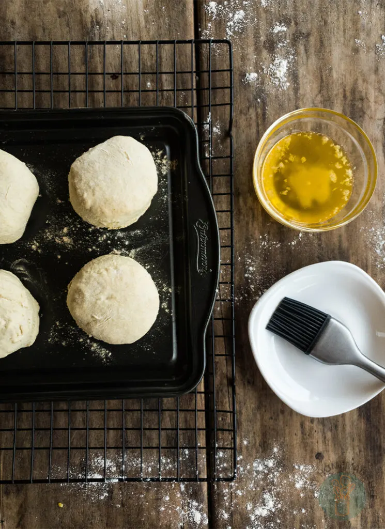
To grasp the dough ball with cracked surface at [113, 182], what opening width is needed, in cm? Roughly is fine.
8 centimeters
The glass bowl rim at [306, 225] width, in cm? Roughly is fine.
I'd say 11 centimeters.
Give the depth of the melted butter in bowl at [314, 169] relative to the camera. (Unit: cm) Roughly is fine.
I'd estimate 53 centimeters.
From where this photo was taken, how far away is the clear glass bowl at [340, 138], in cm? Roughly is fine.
Maybe 54 centimeters.
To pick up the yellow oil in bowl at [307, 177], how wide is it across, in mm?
81 millimeters wide.
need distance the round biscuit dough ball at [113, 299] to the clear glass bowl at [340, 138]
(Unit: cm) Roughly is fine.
~24 centimeters
